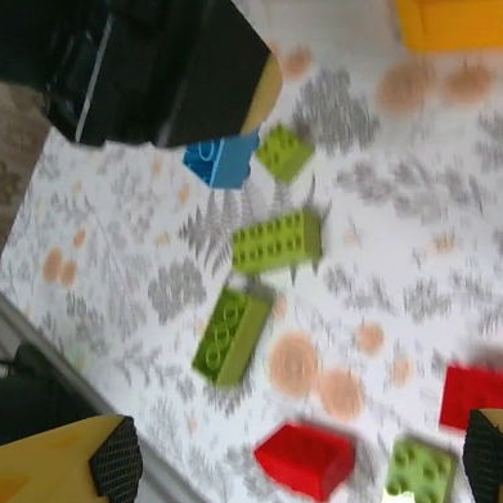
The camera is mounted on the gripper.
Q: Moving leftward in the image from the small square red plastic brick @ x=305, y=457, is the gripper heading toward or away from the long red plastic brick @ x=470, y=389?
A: away from
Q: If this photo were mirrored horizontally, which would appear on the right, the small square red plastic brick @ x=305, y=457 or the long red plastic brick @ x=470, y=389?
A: the small square red plastic brick
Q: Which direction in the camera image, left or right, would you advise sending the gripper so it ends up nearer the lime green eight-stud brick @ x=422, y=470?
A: right
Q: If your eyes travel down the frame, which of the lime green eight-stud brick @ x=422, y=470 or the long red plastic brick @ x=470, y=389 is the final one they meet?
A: the lime green eight-stud brick
